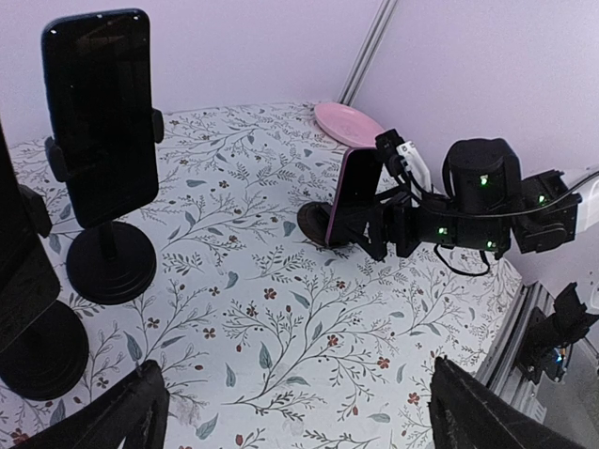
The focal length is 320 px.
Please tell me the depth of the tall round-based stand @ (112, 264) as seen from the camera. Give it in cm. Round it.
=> 32 centimeters
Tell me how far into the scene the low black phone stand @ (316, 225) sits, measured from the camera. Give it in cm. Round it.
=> 48 centimeters
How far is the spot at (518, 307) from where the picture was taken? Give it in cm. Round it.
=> 54 centimeters
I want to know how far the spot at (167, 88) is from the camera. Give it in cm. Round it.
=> 54 centimeters
